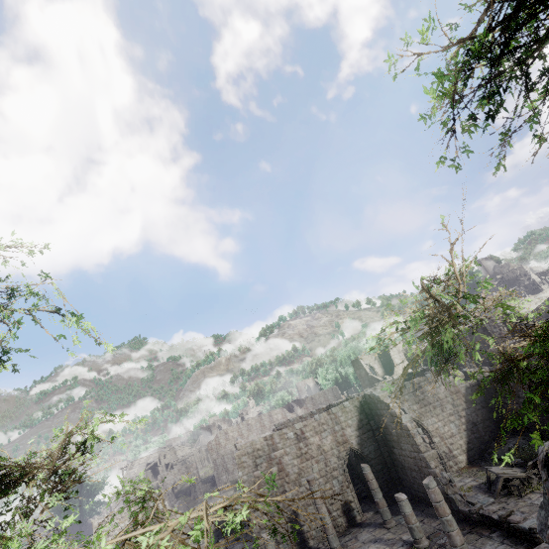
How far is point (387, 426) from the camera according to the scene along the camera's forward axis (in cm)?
2130

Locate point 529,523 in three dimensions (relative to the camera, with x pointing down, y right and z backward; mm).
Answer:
(10037, 10191, -12764)

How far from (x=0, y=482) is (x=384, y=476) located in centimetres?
2372

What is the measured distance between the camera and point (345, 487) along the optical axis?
2126cm

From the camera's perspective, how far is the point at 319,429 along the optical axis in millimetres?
22700

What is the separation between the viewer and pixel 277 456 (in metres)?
21.4

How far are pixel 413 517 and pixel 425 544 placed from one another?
1.09 meters

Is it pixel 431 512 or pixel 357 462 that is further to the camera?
pixel 357 462

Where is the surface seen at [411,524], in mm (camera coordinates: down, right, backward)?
(12301, 6678, -15336)

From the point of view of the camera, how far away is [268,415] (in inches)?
2652

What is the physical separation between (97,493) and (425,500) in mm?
72413

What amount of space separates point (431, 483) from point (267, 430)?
5894 cm

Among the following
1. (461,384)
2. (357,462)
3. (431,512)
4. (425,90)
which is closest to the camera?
(425,90)

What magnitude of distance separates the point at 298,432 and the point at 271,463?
2.80 meters

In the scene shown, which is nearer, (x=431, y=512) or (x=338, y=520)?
(x=431, y=512)

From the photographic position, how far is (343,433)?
22763 millimetres

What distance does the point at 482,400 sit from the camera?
25071mm

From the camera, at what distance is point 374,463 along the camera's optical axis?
870 inches

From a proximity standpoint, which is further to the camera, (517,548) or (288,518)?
(288,518)

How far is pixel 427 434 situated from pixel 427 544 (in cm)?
961

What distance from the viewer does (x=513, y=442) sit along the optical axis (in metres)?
21.8

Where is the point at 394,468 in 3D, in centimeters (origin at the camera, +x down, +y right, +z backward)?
(1347, 826, -2177)

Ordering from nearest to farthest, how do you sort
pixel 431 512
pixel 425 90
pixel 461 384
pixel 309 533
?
1. pixel 425 90
2. pixel 431 512
3. pixel 309 533
4. pixel 461 384
